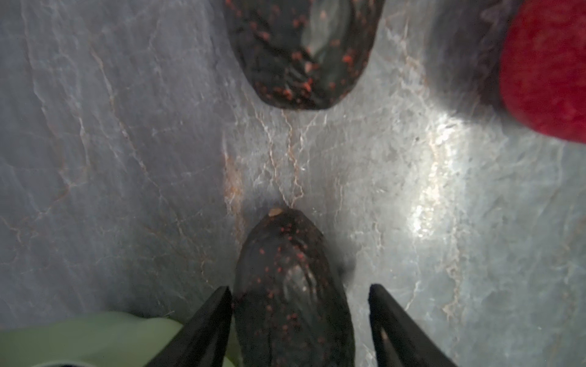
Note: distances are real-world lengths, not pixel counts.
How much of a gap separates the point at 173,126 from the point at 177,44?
0.111ft

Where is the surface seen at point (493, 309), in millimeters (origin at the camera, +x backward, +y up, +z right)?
(-107, -63, 103)

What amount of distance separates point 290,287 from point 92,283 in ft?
0.539

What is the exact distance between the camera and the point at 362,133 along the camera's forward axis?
9.0 centimetres

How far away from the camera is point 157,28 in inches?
3.50

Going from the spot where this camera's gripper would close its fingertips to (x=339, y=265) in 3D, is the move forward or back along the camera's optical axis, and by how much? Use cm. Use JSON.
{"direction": "forward", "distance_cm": 1.8}

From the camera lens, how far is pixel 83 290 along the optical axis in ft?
0.486

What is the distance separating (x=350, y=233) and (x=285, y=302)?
50mm

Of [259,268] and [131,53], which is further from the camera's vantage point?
[131,53]

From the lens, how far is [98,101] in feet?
0.337

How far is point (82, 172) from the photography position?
11.7cm

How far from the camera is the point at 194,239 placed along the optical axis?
0.395 ft

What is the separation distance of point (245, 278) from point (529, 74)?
4.16 inches

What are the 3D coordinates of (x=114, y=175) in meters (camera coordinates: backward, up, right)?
(-0.115, 0.003, -0.101)

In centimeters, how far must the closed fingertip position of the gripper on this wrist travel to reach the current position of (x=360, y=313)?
5.1

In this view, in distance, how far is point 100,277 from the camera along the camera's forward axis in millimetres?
142

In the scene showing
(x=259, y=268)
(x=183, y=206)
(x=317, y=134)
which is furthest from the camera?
(x=183, y=206)

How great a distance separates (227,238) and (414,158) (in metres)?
0.103

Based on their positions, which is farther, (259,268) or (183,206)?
(183,206)

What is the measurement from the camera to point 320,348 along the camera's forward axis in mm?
72

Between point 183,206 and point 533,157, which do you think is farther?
point 183,206

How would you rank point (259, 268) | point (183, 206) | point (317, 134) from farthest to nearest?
point (183, 206), point (317, 134), point (259, 268)

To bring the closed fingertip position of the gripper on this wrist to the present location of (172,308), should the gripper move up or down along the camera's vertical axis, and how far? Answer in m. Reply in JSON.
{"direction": "down", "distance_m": 0.031}

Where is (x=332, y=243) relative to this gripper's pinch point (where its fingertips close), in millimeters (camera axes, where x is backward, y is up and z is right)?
(-14, 20, 20)

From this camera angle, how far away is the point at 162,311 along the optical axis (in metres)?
0.143

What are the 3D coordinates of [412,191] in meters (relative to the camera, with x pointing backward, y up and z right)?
(-0.095, -0.005, 0.054)

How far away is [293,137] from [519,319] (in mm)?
146
